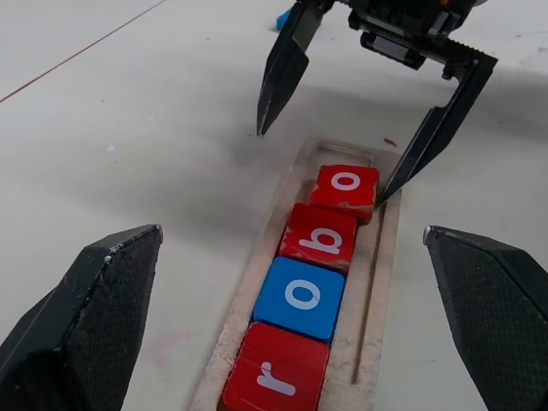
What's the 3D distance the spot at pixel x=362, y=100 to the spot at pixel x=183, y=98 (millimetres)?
121
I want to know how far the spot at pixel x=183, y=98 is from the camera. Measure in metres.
0.257
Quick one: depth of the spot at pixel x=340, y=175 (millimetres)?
198
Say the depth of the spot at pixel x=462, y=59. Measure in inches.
6.8
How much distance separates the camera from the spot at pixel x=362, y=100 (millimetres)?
264
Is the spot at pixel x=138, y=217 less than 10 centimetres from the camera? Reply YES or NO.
NO
